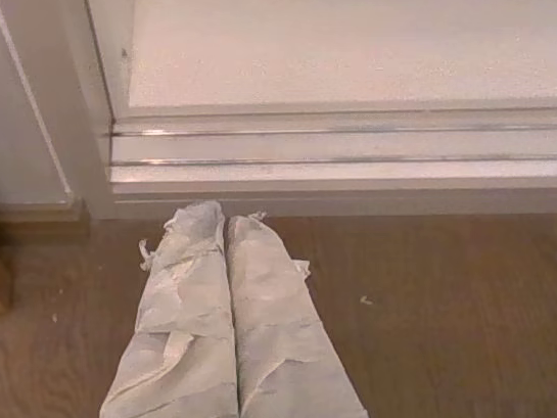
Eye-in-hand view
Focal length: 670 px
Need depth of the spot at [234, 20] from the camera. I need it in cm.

I'd estimate 89.1 centimetres.

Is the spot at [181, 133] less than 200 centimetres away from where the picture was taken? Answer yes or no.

yes

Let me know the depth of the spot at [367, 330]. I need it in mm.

Somewhere near 775 millimetres.

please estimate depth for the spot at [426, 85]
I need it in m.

The depth is 0.861 metres.

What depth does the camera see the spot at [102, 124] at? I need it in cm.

Roughly 72.5 centimetres from the viewpoint.

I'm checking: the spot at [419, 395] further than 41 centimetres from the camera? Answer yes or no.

yes

